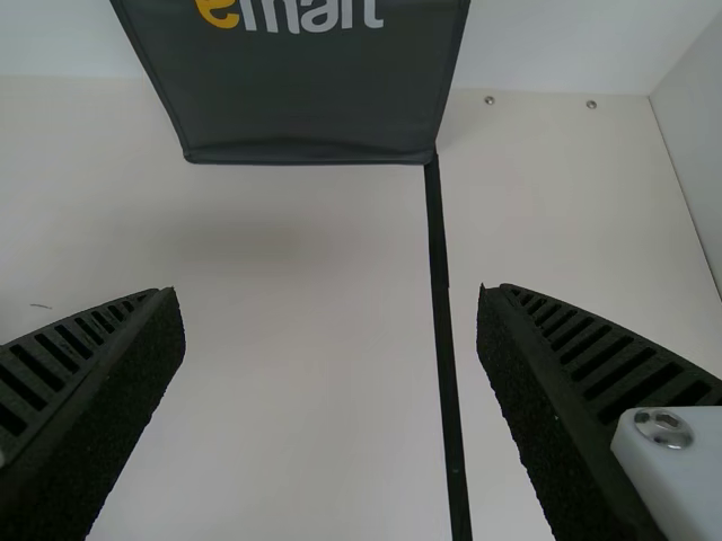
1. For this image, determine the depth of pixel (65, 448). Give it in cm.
6.7 cm
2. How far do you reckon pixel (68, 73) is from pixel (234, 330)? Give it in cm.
43.2 cm
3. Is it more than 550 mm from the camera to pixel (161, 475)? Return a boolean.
false
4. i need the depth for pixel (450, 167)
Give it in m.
0.542 m
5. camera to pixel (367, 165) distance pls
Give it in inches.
21.2 in
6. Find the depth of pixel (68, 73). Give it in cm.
57.6 cm
